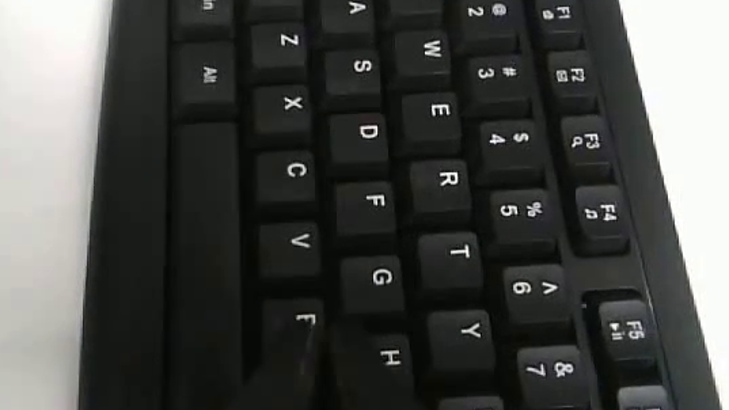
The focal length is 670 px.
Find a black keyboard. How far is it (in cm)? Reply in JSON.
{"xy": [376, 121], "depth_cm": 17.1}
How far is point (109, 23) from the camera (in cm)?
20.0
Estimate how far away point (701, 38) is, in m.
0.207
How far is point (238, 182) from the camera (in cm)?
16.6
